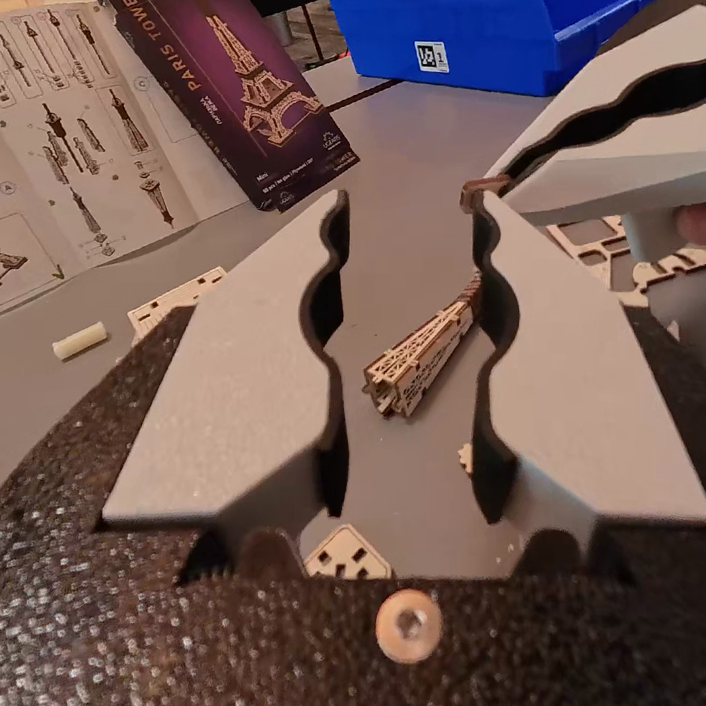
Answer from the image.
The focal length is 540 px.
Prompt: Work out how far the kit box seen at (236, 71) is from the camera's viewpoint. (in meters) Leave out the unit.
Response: 0.378

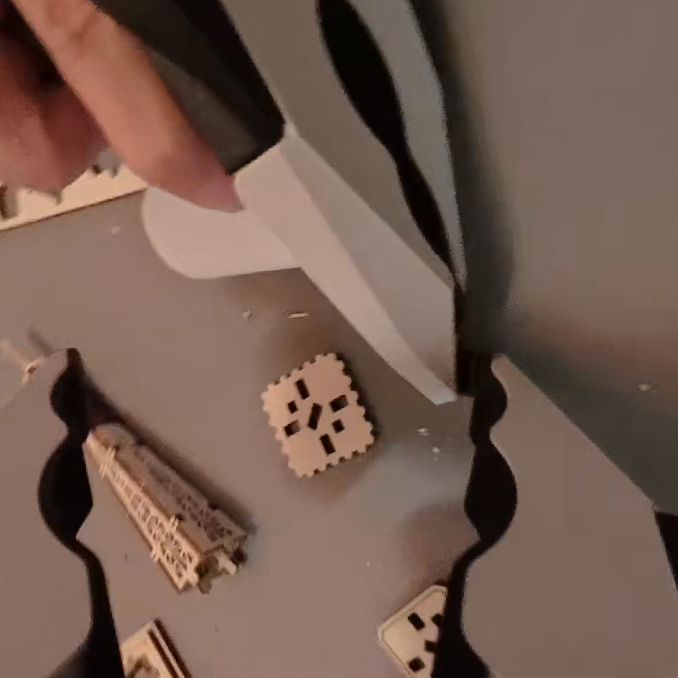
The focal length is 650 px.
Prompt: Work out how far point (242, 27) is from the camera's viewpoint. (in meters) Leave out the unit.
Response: 0.104

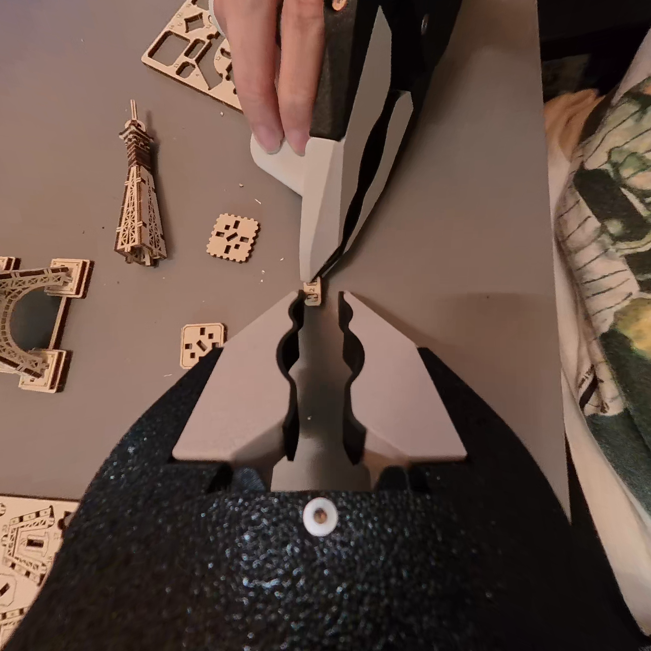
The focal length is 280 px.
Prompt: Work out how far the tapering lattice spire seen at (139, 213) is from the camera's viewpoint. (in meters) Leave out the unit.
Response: 0.163

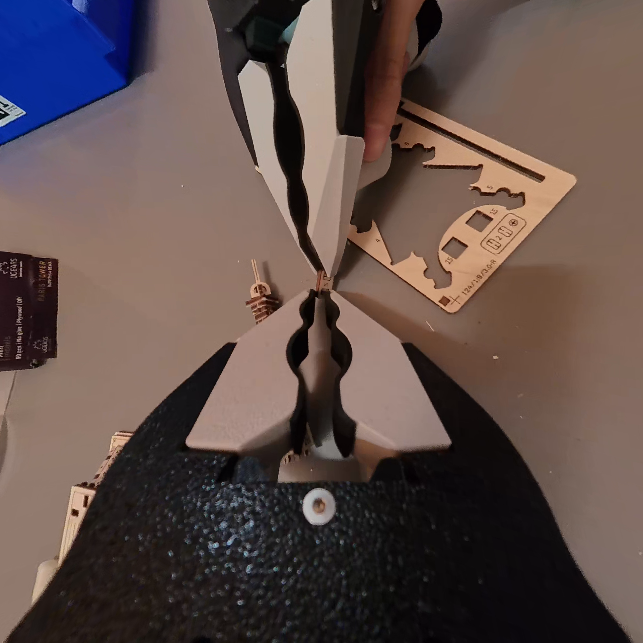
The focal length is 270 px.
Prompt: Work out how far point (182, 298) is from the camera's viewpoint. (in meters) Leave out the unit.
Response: 0.190

